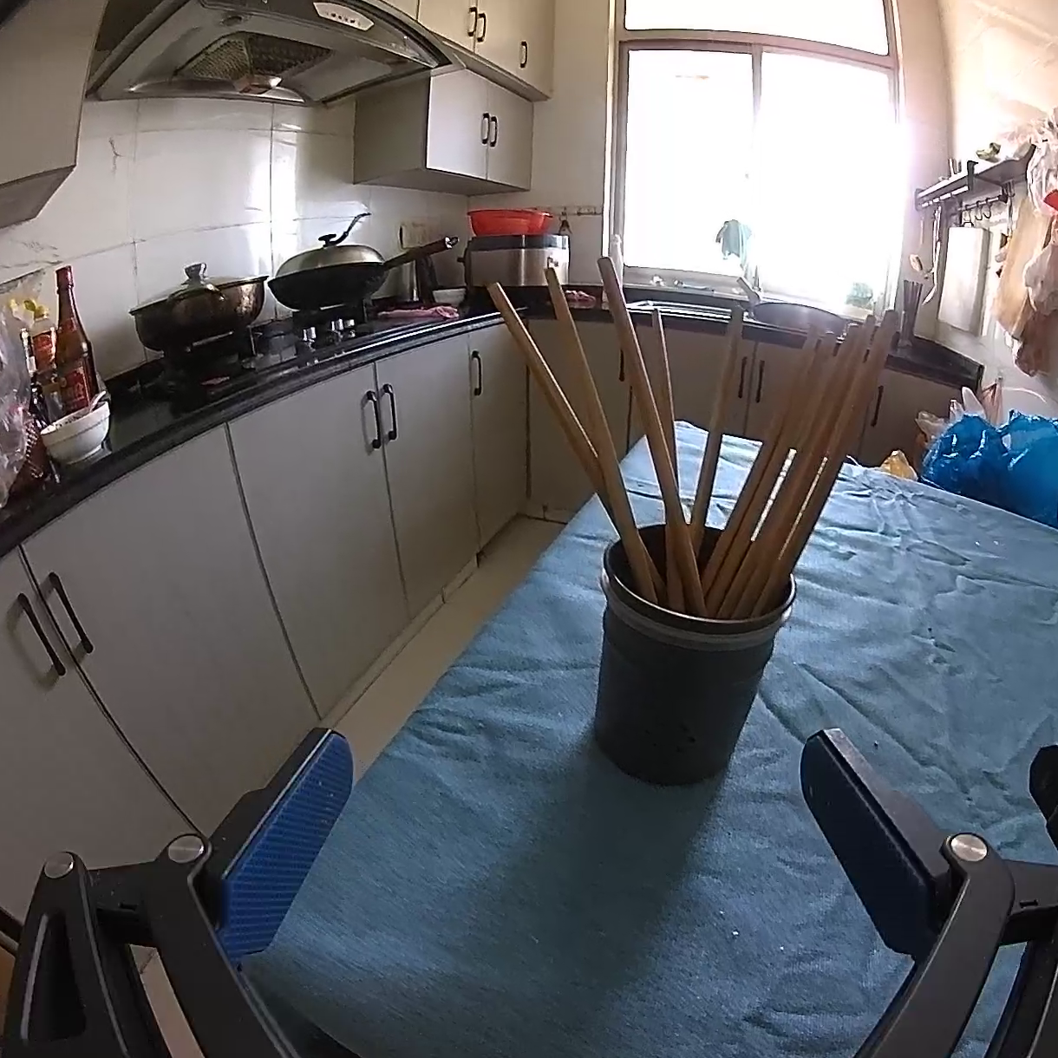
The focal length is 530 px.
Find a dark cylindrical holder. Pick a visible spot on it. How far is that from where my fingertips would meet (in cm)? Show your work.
Where the fingertips would meet: at (577, 717), depth: about 13.1 cm
Dark cylindrical holder: at (676, 677), depth: about 20.0 cm
Forward = object depth - fingertip depth = 20.0 - 13.1 = 6.9 cm
Right of the fingertips: about 3.8 cm
Down from the fingertips: about 0.3 cm
Total distance = sqrt(forward^2 + right^2 + down^2) = sqrt(6.9^2 + 3.8^2 + 0.3^2) = 7.9 cm
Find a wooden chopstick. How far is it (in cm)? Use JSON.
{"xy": [633, 356], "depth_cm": 22.4}
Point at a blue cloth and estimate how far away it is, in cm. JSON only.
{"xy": [537, 936], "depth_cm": 17.1}
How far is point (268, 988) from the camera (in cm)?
13.2
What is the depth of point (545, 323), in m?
1.535
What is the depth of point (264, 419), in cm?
73.5
